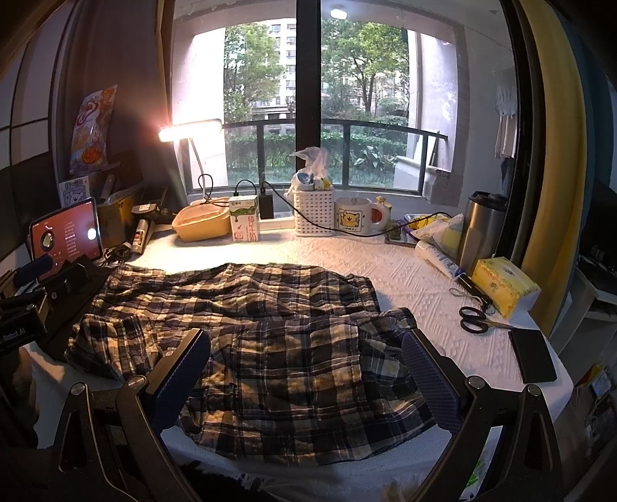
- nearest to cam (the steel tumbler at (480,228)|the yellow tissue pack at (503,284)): The yellow tissue pack.
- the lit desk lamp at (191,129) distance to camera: 427 mm.
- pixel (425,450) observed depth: 153 mm.
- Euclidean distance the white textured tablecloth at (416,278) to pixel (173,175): 639 mm.
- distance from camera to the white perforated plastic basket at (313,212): 538 mm.
